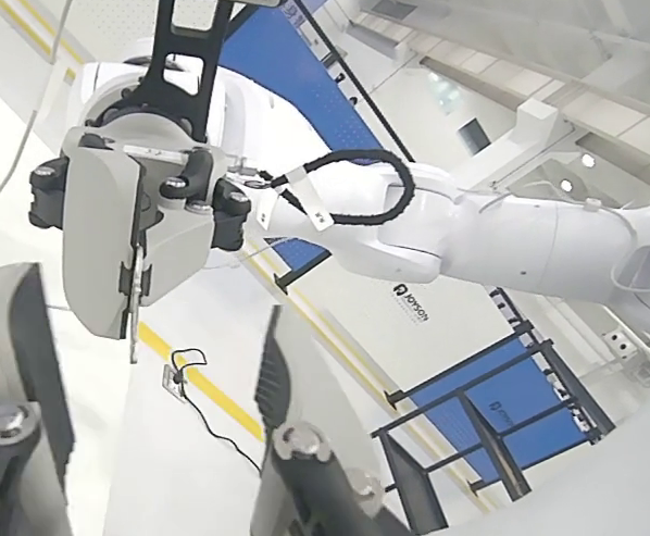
- Please tell me the depth of the spot at (466, 5) as seen from the camera. [m] A rough figure will do.
- Approx. 7.5 m
- Let me check the distance from the spot at (286, 257) to the spot at (463, 80). [m] A rough figure will do.
- Approx. 4.3 m
- Which is nearer to us in this shot, the spot at (463, 80) or the spot at (279, 65)?
- The spot at (279, 65)
- Which is nearer to us in this shot, the spot at (286, 257) or the spot at (112, 23)?
- The spot at (112, 23)
